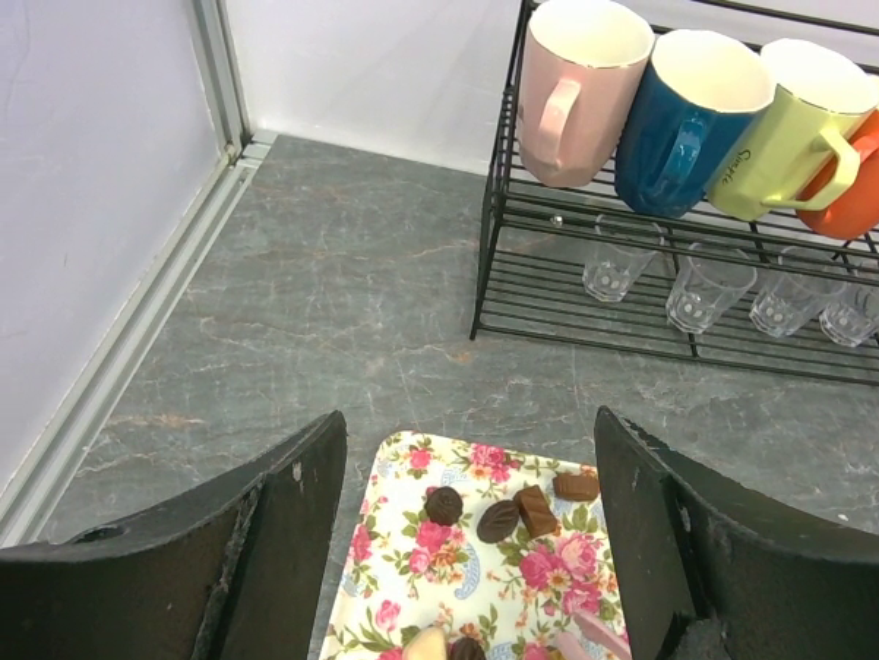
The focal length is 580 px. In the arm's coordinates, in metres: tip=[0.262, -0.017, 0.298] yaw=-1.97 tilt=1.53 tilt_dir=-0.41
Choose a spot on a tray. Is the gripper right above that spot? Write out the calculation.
Tray: pixel (417, 574)
Going straight down, the gripper lands at: (412, 638)
Offset right in the picture ≈ 0.001 m
Offset up in the picture ≈ 0.043 m
Picture right, in the arm's axes = (cos(yaw), sin(yaw)) = (cos(-1.97), sin(-1.97)) = (-0.389, -0.921)
Picture up, in the arm's axes = (-sin(yaw), cos(yaw)) = (0.921, -0.389)
Move = offset right * picture right + offset up * picture up = 0.001 * (-0.389, -0.921) + 0.043 * (0.921, -0.389) = (0.039, -0.018) m
Target = tip + move = (0.262, -0.017) + (0.039, -0.018) = (0.301, -0.035) m
Length of the move = sqrt(0.039^2 + (-0.018)^2) = 0.043 m
Lined up (within 0.02 m)? 0.043 >= 0.02, so no
